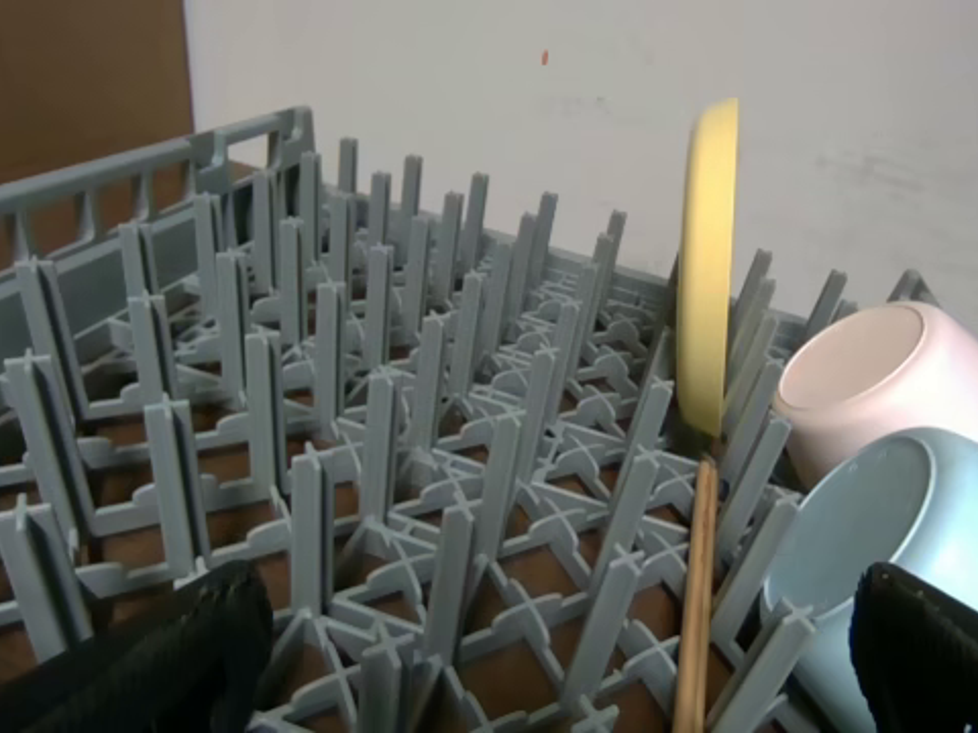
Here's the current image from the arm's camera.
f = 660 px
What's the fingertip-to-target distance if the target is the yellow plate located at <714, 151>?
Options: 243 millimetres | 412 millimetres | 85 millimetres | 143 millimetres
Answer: 243 millimetres
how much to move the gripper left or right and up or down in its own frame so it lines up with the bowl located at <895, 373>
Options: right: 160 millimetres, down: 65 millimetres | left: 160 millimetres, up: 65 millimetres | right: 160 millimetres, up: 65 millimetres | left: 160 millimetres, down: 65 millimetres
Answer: right: 160 millimetres, down: 65 millimetres
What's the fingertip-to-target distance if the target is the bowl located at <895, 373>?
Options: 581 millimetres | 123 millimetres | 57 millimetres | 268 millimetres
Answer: 268 millimetres
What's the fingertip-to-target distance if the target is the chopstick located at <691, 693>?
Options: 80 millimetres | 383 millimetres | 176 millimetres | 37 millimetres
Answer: 176 millimetres
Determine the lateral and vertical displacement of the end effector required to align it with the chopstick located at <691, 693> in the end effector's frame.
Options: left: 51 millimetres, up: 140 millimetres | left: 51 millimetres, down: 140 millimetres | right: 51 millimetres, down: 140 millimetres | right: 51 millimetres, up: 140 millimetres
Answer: right: 51 millimetres, down: 140 millimetres
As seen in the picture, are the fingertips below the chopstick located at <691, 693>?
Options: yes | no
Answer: no
